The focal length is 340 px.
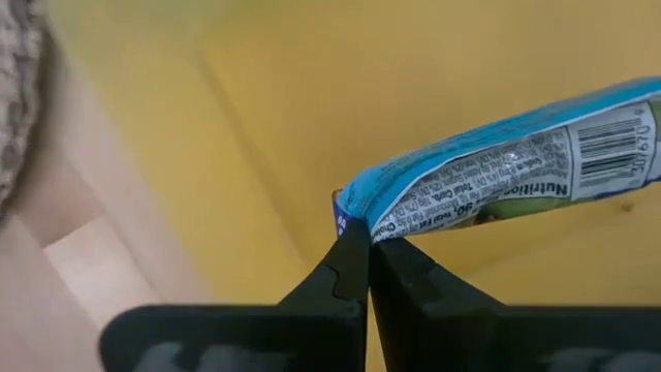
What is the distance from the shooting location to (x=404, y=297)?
0.064m

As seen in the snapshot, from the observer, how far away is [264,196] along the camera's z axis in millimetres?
157

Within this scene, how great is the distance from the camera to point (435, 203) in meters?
0.092

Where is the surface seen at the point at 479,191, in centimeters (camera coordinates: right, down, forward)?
(4.0, 0.2, 9.2)

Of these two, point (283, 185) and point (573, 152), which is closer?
point (573, 152)

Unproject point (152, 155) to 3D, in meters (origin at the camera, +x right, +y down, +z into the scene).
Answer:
(-0.087, -0.015, 0.160)

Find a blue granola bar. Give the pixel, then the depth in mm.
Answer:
[496,169], 92 mm

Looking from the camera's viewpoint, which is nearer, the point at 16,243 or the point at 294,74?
the point at 294,74

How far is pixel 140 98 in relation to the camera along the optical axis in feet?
0.514

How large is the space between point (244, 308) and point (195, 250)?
142 mm

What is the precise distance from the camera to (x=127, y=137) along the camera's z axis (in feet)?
0.524

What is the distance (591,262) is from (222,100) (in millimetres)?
180

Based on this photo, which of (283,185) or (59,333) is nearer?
(283,185)

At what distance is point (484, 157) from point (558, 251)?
88 millimetres

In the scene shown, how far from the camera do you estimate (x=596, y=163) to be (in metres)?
0.093

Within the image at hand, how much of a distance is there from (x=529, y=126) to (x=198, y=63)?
0.136 metres

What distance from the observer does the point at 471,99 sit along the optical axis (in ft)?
0.464

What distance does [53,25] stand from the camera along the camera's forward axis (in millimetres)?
151
